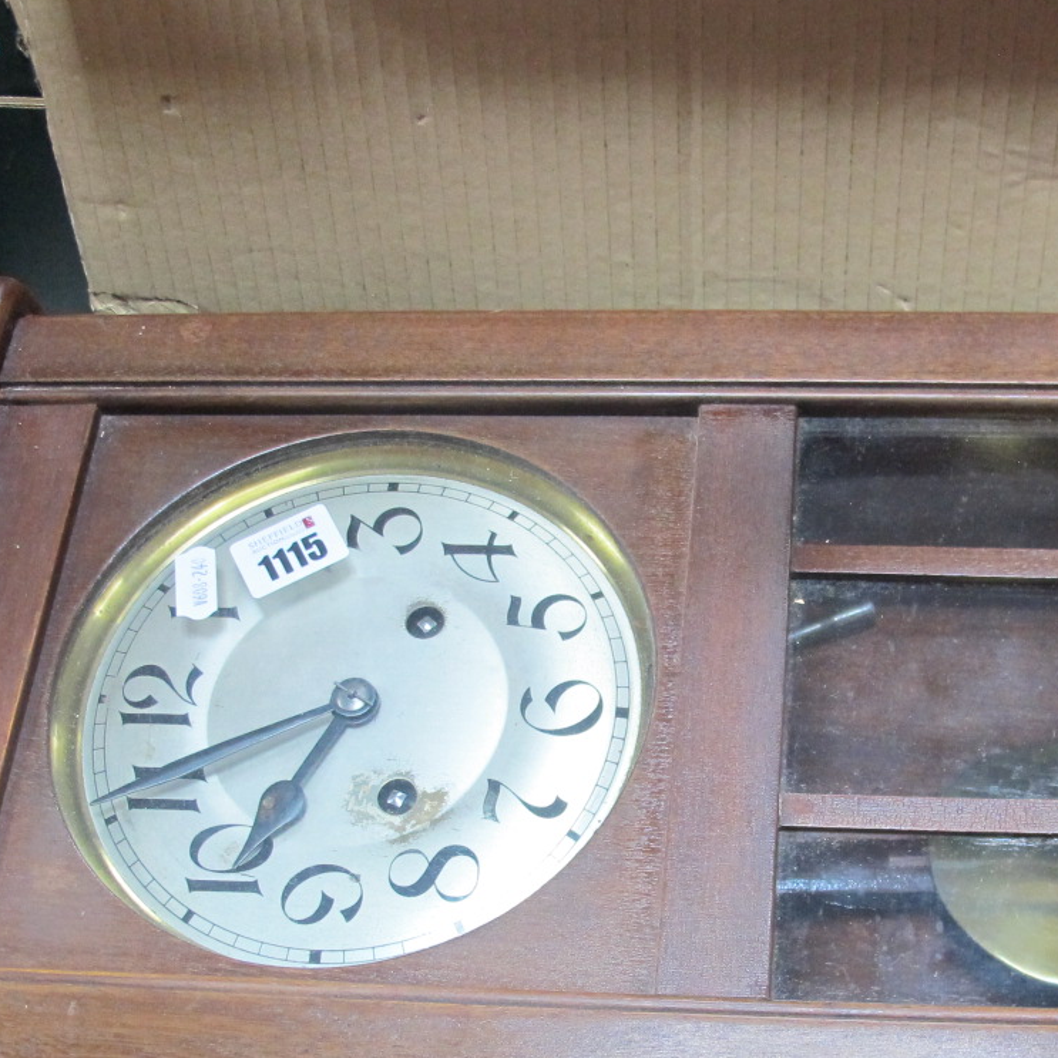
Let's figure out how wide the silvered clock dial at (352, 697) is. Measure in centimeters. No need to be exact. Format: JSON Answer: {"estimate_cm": 22}
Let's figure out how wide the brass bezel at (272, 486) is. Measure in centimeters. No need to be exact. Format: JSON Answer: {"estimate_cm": 20}
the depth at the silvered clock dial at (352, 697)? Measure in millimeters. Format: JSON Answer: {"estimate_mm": 920}
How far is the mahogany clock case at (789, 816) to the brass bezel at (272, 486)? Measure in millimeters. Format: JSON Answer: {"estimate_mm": 236}
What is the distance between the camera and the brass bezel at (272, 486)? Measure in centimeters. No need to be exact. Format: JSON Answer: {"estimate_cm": 95}
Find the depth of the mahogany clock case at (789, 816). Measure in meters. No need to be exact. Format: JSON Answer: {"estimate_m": 0.86}
